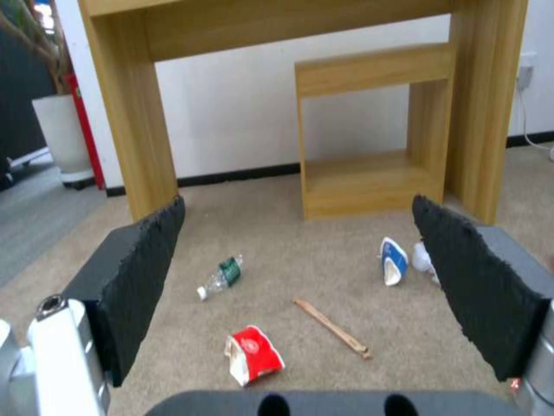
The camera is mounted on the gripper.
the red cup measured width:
11.1 centimeters
